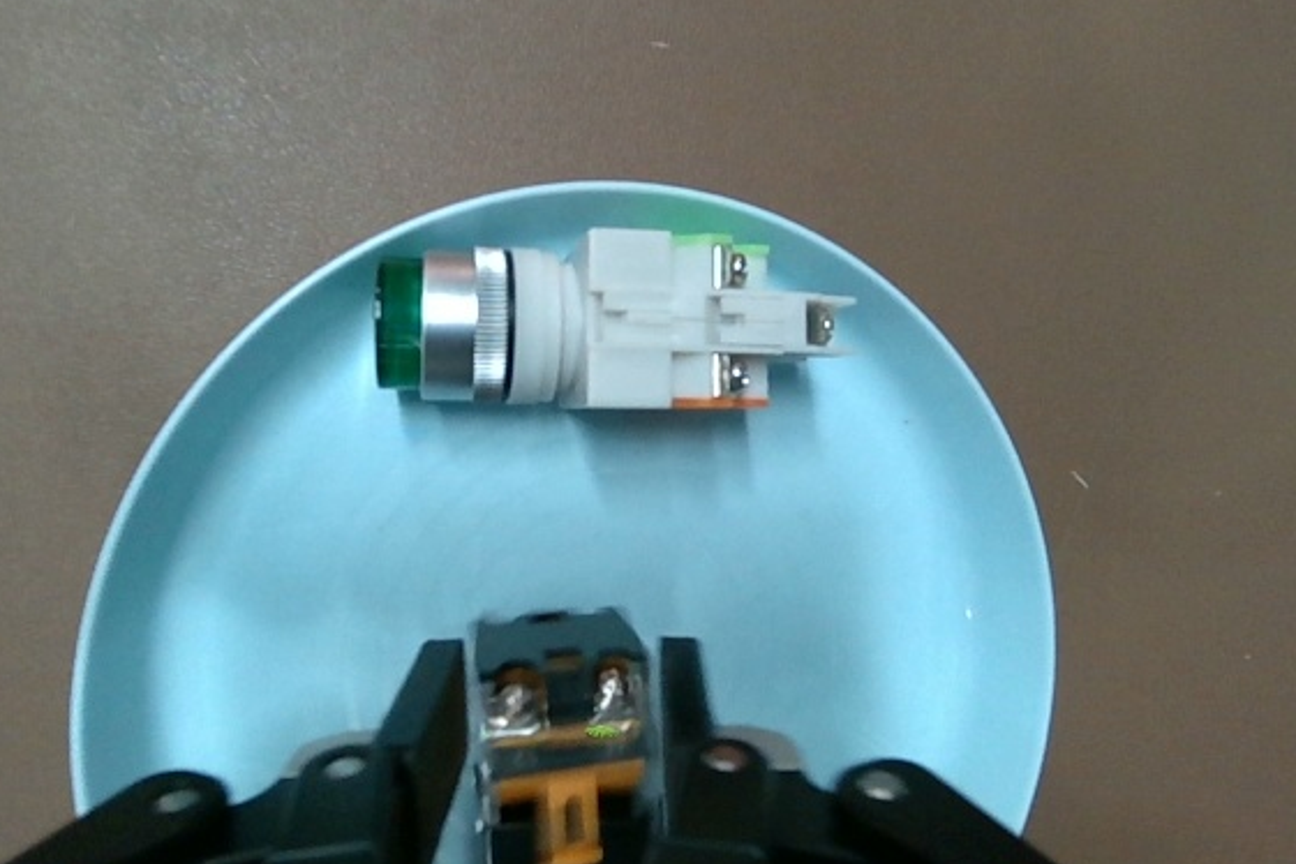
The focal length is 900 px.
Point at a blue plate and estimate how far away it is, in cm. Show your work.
Location: (317, 520)
Opposite edges: (128, 490), (1035, 510)
Size in the image = sqrt((1035 - 128)^2 + (510 - 490)^2) = 907 px
Actual size ≈ 17.4 cm
Depth = focal length * actual size / size in the image = 900 * 17.4 / 907 = 17.3 cm
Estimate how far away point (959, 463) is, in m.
0.193
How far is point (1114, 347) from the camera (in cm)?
21.4
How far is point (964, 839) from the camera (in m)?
0.098
